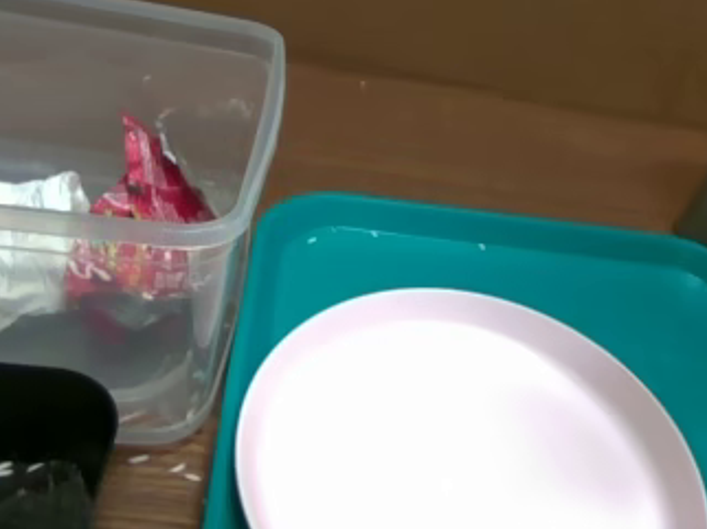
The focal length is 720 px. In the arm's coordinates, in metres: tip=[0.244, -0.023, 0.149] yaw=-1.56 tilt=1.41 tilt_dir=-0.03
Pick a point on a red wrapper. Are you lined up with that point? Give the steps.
Red wrapper: at (117, 271)
Spot straight below the gripper: below the image
Gap right in the image ≈ -0.085 m
Gap up in the image ≈ 0.122 m
Image right, in the arm's axes = (cos(yaw), sin(yaw)) = (cos(-1.56), sin(-1.56)) = (0.011, -1.000)
Image up, in the arm's axes = (-sin(yaw), cos(yaw)) = (1.000, 0.011)
Move = gap right × image right + gap up × image up = -0.085 × (0.011, -1.000) + 0.122 × (1.000, 0.011) = (0.121, 0.086) m
Target = tip + move = (0.244, -0.023) + (0.121, 0.086) = (0.365, 0.063) m
Length of the move = √(0.121² + 0.086²) = 0.148 m
Lined up (within 0.02 m)? 0.148 ≥ 0.02, so no
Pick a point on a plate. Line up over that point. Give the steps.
Plate: at (473, 490)
Spot straight below the gripper: below the image
Gap right in the image ≈ 0.052 m
Gap up in the image ≈ 0.117 m
Image right, in the arm's axes = (cos(yaw), sin(yaw)) = (cos(-1.56), sin(-1.56)) = (0.011, -1.000)
Image up, in the arm's axes = (-sin(yaw), cos(yaw)) = (1.000, 0.011)
Move = gap right × image right + gap up × image up = 0.052 × (0.011, -1.000) + 0.117 × (1.000, 0.011) = (0.118, -0.051) m
Target = tip + move = (0.244, -0.023) + (0.118, -0.051) = (0.362, -0.074) m
Length of the move = √(0.118² + (-0.051)²) = 0.129 m
Lined up already (within 0.02 m)? 0.129 ≥ 0.02, so no
